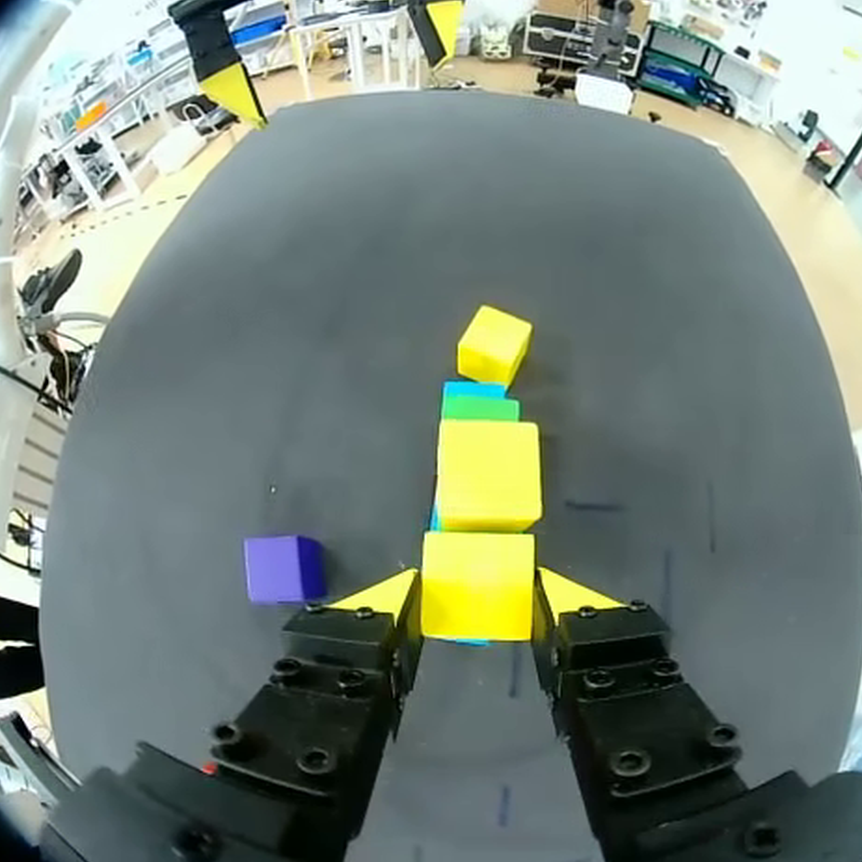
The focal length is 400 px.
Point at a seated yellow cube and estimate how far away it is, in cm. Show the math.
Pixel: (488, 458)
Endpoints: (438, 476), (538, 476)
Size in pixels = 538 - 438 = 100 px
Real size: about 2.9 cm
Distance from the camera = focal length * real size / size in pixels = 400 * 2.9 / 100 = 11.6 cm
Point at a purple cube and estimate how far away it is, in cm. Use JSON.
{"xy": [285, 574], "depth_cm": 14.9}
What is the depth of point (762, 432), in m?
0.23
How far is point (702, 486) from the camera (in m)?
0.21
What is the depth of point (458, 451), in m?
0.12
